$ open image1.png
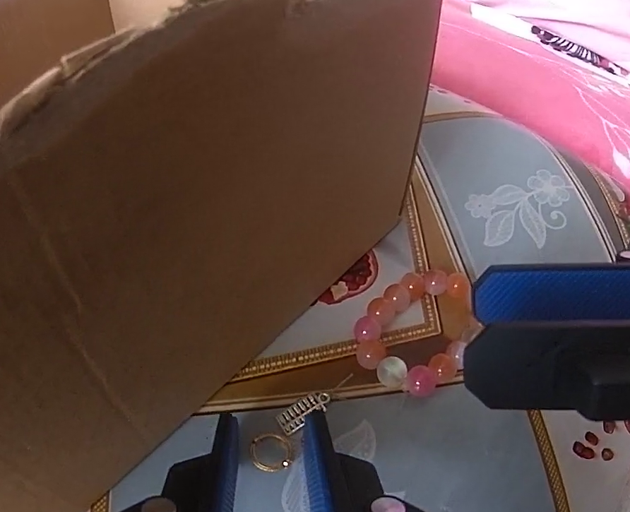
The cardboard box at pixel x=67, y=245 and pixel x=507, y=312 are 10 cm apart.
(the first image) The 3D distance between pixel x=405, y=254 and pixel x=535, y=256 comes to 6 cm.
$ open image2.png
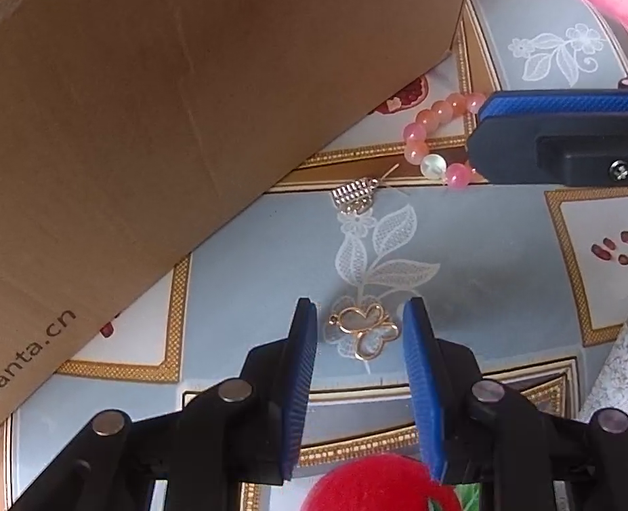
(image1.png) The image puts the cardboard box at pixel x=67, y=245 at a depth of 6 cm.
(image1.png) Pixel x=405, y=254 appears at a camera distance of 18 cm.
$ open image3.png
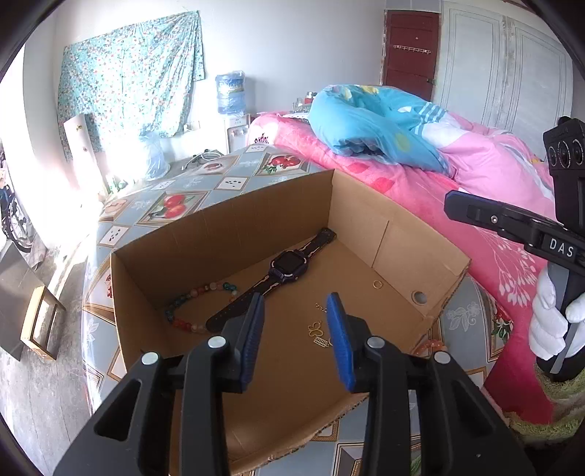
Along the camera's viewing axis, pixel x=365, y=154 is 56 cm out.
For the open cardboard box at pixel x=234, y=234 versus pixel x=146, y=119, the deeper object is pixel x=146, y=119.
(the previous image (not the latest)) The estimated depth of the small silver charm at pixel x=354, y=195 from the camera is 16 cm.
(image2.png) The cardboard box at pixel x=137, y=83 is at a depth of 8 cm.
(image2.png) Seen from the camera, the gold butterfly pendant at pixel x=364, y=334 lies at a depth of 13 cm.
